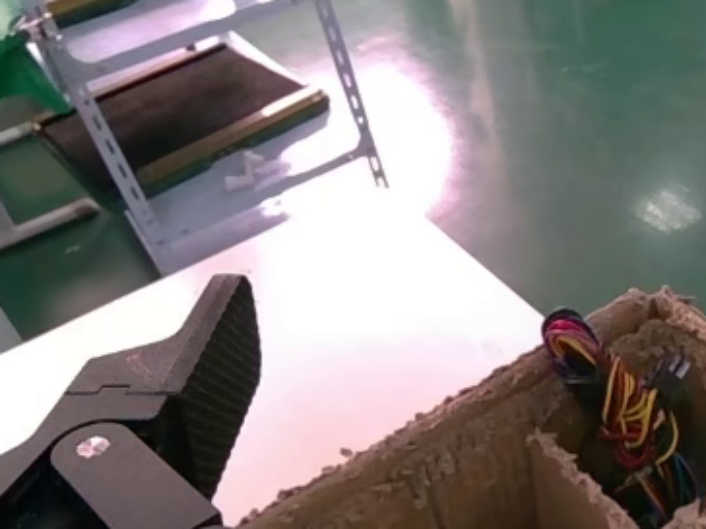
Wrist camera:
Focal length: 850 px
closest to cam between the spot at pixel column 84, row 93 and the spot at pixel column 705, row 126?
spot at pixel column 84, row 93
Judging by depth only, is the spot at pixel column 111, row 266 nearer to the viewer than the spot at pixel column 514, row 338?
No.
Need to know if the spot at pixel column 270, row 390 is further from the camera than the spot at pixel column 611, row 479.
Yes.
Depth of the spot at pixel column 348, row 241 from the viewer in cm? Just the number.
105.6
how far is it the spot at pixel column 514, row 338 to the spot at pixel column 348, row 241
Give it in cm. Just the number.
28.3
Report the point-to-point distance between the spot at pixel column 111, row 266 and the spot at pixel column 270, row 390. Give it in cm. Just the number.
167.2
